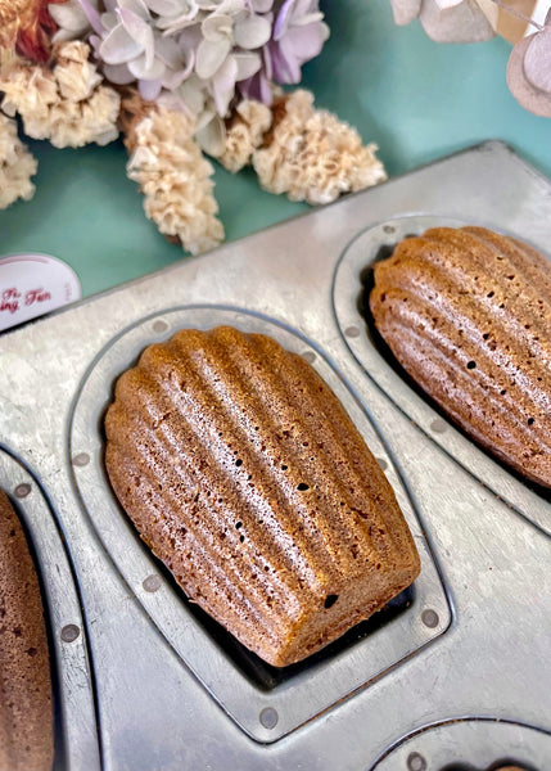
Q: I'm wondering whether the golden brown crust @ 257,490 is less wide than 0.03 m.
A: no
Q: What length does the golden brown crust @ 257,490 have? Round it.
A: 0.07 m
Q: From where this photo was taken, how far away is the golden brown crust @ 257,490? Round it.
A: 0.21 m
